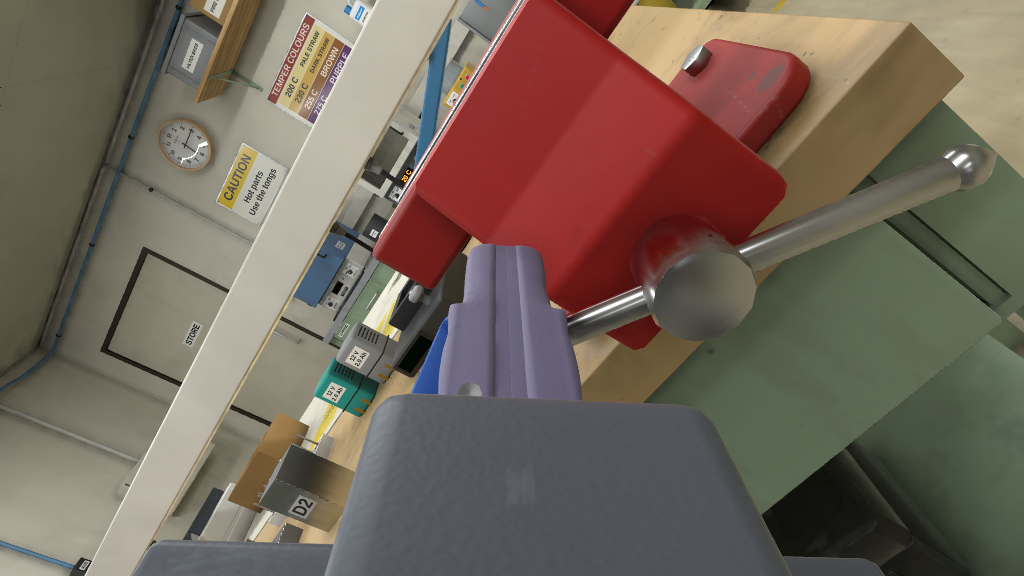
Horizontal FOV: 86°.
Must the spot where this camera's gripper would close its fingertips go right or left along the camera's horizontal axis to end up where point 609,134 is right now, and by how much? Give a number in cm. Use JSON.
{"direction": "right", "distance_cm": 3.2}

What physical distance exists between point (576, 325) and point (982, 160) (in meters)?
0.11

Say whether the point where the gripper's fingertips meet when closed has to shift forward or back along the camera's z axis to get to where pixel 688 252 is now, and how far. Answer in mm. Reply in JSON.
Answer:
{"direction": "back", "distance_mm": 22}

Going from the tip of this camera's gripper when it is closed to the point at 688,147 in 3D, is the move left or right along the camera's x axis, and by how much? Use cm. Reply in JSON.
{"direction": "right", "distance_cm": 5.4}

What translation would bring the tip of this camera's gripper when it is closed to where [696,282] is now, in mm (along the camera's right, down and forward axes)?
(52, 4, -20)

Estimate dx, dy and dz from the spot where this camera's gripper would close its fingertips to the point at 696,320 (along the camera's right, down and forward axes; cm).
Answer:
(5.4, 1.4, -1.5)

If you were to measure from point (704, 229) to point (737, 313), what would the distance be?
25 mm

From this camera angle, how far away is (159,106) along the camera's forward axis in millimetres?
3117

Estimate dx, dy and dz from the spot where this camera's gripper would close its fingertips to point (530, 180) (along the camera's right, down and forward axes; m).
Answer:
(0.008, -0.029, 0.011)

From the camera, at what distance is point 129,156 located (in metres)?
3.24

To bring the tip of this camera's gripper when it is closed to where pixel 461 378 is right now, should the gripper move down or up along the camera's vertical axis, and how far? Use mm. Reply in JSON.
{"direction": "down", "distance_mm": 22}

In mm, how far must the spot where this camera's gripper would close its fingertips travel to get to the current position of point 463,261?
519

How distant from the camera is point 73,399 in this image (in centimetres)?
369.7

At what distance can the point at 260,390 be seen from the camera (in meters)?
4.05

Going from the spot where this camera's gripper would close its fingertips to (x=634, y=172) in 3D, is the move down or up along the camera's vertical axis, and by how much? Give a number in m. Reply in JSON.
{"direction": "up", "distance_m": 0.029}

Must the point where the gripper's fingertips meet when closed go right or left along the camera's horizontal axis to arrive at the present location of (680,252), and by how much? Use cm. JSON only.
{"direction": "right", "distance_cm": 4.7}

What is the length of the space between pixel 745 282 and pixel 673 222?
0.03 m

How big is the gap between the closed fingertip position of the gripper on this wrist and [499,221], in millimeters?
24

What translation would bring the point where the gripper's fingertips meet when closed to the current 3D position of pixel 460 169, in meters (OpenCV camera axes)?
(-0.015, -0.034, 0.015)

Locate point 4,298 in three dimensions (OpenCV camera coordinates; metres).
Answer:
(-2.827, 0.058, 3.091)
